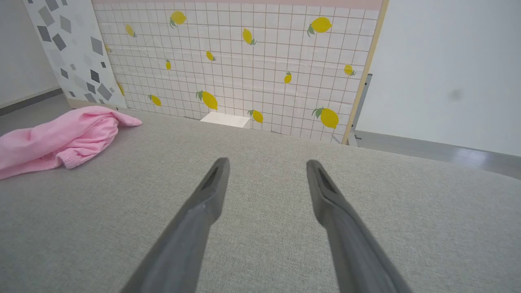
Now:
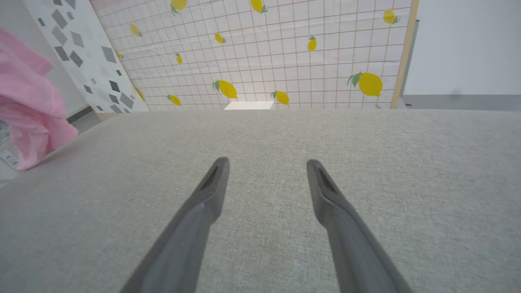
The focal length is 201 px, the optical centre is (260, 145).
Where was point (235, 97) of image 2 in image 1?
[215, 108]
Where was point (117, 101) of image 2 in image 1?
[94, 91]
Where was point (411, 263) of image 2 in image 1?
[316, 229]
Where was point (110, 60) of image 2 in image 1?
[97, 51]
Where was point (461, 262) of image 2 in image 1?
hidden
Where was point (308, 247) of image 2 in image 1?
[263, 218]
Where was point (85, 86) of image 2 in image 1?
[62, 70]
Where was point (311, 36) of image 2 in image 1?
[287, 72]
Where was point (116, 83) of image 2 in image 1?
[97, 74]
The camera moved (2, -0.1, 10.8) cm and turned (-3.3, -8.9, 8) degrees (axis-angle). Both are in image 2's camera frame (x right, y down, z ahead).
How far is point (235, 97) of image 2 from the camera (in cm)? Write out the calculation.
In image 1: (215, 108)
Lens distortion: small
Without the rotation = (215, 108) rotated by (3.3, 8.9, -8) degrees = (241, 101)
Disparity in x = 241 - 235 = 6 px, too small to triangulate
Depth by eye ≈ 94.5 cm
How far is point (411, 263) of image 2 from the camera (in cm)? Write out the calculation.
In image 1: (316, 229)
Lens distortion: small
Without the rotation = (316, 229) rotated by (3.3, 8.9, -8) degrees = (361, 209)
Disparity in y = 209 - 263 = -54 px
Pixels from centre = 209 - 145 = 64 px
Depth = (focal length * move down - pixels from centre * move ahead) / disparity = (201 * (-0.1) - 64 * 10.8) / (-54) = (-20.1 - 691.2) / (-54) = -711.3 / (-54) = 13.2 cm
